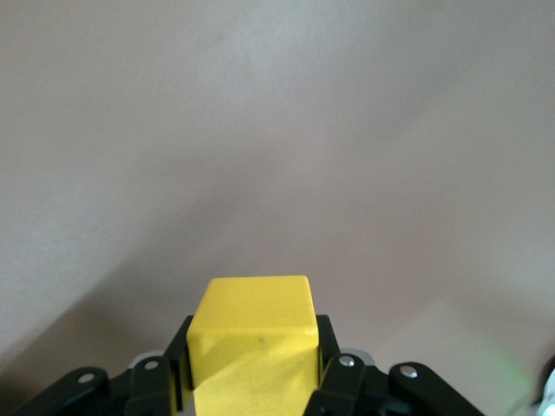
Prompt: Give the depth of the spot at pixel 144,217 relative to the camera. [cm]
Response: In camera coordinates, the spot at pixel 144,217 has a depth of 36.5 cm.

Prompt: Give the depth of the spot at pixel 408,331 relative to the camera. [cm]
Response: In camera coordinates, the spot at pixel 408,331 has a depth of 46.6 cm.

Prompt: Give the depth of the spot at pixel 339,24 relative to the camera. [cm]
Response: In camera coordinates, the spot at pixel 339,24 has a depth of 33.8 cm.

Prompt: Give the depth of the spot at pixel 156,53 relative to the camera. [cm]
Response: In camera coordinates, the spot at pixel 156,53 has a depth of 32.1 cm.

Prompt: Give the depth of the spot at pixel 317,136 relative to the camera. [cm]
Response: In camera coordinates, the spot at pixel 317,136 has a depth of 36.8 cm.

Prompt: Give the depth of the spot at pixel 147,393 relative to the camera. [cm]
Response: In camera coordinates, the spot at pixel 147,393 has a depth of 9.5 cm.

